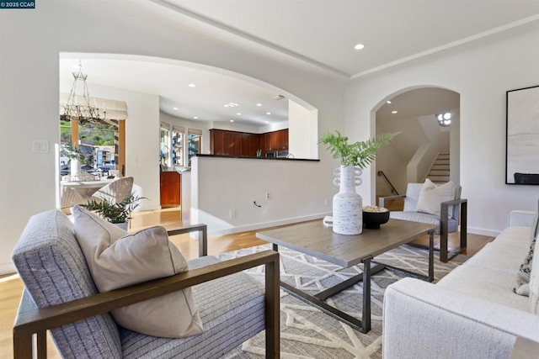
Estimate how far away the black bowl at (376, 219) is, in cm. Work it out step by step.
Edges: (362, 220), (389, 219)
Physical size ≈ 21.3 cm
Size in pixels = √((389 − 362)² + (220 − 219)²) = 27 px
Focal length ≈ 260 px
Distance from the camera = focal length × physical size ÷ size in pixels = 260 × 21.3 ÷ 27 = 205.1 cm
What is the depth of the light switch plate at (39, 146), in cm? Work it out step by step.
Edges: (32, 146), (48, 146)
Physical size ≈ 15.8 cm
Size in pixels = 48 − 32 = 16 px
Distance from the camera = focal length × physical size ÷ size in pixels = 260 × 15.8 ÷ 16 = 256.8 cm
